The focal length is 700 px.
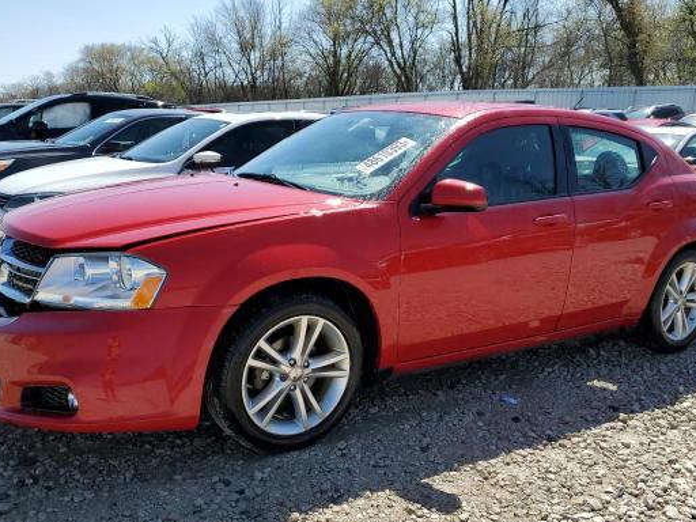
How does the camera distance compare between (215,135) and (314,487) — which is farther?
(215,135)

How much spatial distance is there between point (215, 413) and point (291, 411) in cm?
41

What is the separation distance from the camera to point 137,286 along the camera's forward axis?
9.28 ft

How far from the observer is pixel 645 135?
188 inches

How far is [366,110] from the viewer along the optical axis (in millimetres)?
4450

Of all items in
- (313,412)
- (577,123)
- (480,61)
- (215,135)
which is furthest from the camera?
(480,61)

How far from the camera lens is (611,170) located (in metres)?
4.44

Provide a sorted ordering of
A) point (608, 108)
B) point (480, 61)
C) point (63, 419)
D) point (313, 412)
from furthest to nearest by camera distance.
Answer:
point (480, 61)
point (608, 108)
point (313, 412)
point (63, 419)

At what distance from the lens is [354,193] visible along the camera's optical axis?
3534mm

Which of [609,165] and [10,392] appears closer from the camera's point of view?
[10,392]

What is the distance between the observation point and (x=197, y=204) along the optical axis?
10.8 ft

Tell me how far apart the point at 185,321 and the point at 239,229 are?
1.53 feet

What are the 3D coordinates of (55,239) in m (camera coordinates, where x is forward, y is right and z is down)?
(2.98, -1.25, -0.09)

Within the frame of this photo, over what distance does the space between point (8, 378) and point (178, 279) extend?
32.2 inches

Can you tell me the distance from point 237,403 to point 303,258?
2.29 feet

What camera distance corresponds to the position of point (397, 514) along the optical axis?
285 cm

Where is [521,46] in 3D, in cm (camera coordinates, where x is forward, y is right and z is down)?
(5145, 1247, -1540)

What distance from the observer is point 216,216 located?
3.12 meters

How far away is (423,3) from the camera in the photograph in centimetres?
5410

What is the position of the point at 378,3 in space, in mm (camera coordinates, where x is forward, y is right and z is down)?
(53602, 2285, -19345)

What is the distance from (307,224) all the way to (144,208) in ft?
2.48

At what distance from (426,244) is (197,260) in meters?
1.17
